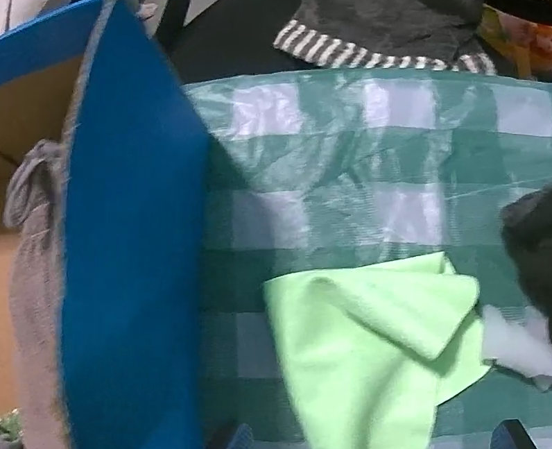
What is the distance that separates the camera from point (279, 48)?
0.501 meters

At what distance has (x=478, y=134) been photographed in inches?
7.86

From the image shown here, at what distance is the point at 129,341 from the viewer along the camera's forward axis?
4.89 inches

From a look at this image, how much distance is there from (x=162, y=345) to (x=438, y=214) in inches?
5.35

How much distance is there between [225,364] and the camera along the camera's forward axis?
0.191 metres

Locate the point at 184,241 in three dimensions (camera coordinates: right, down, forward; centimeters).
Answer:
(-4.0, 0.6, 18.3)

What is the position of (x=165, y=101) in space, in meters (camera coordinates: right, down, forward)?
(-0.045, -0.049, 0.160)

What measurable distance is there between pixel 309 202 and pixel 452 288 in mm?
78

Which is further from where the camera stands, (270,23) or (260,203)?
(270,23)

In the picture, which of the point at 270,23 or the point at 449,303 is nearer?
the point at 449,303

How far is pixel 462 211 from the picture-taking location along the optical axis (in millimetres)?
191

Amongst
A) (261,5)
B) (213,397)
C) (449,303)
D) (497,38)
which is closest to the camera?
(449,303)

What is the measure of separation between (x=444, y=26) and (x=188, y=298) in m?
0.425

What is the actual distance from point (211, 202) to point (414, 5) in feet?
1.255

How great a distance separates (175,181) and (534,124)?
0.600 feet

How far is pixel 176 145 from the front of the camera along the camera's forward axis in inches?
6.87

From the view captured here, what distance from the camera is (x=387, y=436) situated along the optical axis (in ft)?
0.550

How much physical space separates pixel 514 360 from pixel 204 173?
0.172 m

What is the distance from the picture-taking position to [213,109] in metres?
0.226

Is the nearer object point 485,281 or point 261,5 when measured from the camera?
point 485,281

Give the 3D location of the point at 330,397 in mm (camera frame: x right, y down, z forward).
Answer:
(21, 71, 164)

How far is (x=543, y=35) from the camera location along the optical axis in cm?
62.2

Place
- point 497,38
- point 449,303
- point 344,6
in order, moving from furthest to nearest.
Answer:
point 497,38, point 344,6, point 449,303
